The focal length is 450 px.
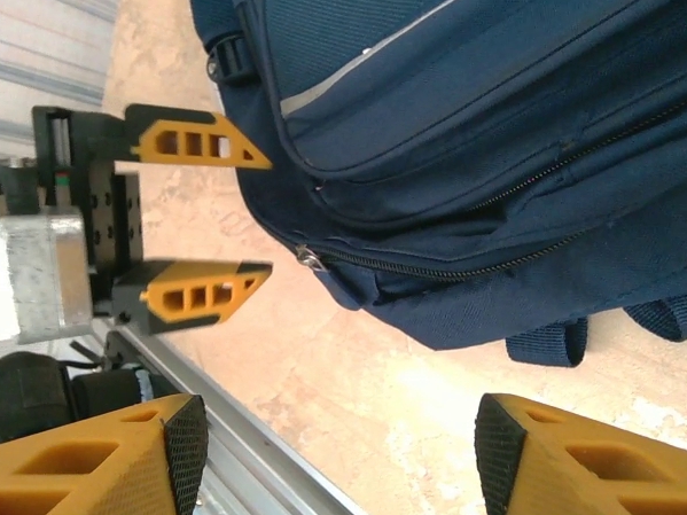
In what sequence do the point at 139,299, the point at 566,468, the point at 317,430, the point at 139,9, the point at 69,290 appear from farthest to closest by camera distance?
1. the point at 139,9
2. the point at 317,430
3. the point at 139,299
4. the point at 69,290
5. the point at 566,468

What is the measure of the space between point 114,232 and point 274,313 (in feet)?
0.539

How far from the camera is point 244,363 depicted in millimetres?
363

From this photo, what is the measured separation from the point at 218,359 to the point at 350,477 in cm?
16.2

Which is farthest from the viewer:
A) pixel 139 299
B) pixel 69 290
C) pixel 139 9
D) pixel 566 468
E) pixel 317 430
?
pixel 139 9

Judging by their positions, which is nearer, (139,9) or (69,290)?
(69,290)

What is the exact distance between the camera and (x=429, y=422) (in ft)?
0.816

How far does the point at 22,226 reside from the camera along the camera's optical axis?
0.442ft

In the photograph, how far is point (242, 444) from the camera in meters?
0.362

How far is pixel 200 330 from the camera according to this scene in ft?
1.346

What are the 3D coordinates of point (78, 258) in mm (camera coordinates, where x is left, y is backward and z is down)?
(86, -144, 0)

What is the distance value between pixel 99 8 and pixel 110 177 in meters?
0.527

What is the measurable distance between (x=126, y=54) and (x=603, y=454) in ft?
2.035

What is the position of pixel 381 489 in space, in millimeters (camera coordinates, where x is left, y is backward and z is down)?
(-23, -269, 139)

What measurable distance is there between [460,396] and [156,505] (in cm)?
19.2

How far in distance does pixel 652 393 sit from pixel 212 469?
34.1cm

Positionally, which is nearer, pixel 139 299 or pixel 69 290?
pixel 69 290

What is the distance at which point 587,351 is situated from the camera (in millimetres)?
197

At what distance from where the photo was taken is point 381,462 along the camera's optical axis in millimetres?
270

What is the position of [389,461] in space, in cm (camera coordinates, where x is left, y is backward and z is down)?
(-2.7, -26.6, 12.1)

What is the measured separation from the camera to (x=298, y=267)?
0.323 meters

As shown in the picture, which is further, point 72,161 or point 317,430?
point 317,430

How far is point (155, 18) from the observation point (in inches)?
19.20
